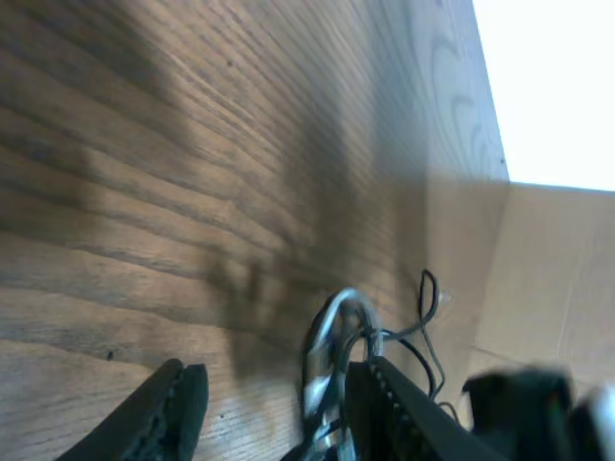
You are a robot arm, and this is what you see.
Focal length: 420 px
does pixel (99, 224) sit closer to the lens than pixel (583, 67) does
Yes.

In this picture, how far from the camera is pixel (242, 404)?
About 201 millimeters.

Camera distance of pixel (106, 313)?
About 125 millimeters.

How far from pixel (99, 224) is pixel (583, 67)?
About 674 millimeters.

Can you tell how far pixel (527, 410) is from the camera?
About 172 millimeters.

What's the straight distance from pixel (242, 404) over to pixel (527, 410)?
About 124 millimeters.

